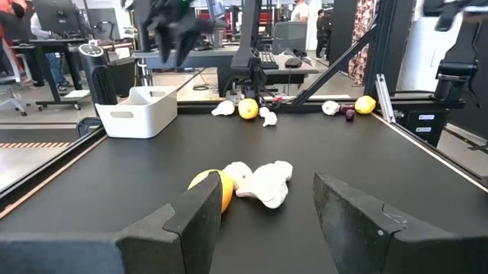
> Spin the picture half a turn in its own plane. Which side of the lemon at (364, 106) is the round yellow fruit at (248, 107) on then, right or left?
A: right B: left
A
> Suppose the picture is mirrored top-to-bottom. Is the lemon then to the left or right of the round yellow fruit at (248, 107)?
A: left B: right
B
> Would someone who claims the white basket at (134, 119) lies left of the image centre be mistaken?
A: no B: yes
A
